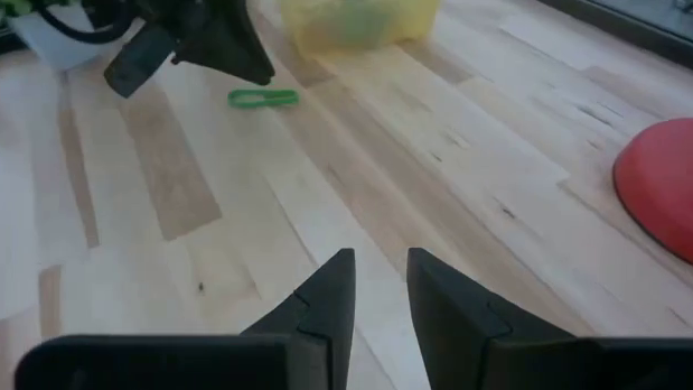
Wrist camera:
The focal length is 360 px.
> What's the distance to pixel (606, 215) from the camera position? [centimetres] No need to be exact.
28 cm
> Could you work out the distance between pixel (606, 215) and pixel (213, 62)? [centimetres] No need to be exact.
34 cm
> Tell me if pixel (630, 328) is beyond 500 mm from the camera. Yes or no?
no
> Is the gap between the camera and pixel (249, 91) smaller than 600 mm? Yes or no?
yes
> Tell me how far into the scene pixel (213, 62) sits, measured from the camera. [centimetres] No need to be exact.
31 cm
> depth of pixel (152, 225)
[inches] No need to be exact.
11 in
